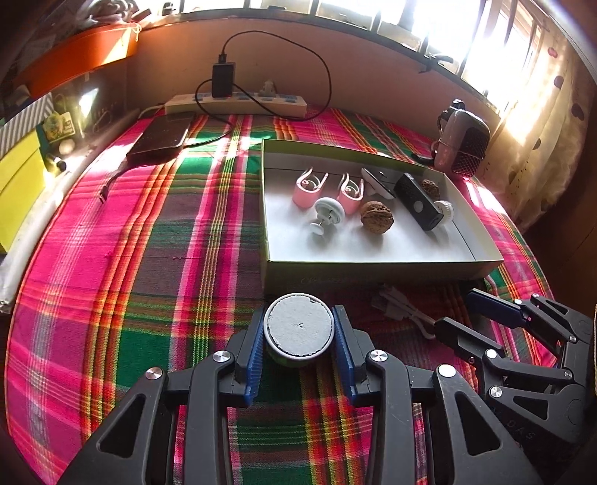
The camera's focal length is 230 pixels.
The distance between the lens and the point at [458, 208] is 235 millimeters.
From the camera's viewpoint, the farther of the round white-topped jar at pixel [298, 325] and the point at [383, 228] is the point at [383, 228].
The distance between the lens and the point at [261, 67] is 359 millimeters.
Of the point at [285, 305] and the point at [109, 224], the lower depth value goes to the point at [285, 305].
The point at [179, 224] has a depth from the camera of 165 millimeters.
